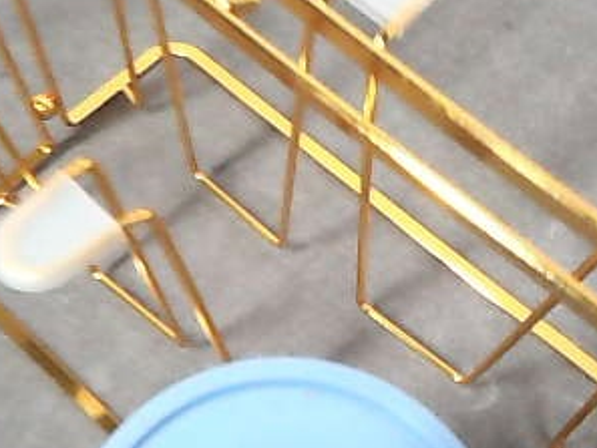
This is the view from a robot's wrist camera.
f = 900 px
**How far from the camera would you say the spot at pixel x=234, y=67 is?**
about 37 cm

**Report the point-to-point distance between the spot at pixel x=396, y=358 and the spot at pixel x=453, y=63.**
about 12 cm

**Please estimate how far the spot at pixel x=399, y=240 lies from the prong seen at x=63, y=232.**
about 17 cm

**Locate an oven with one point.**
can't see any oven

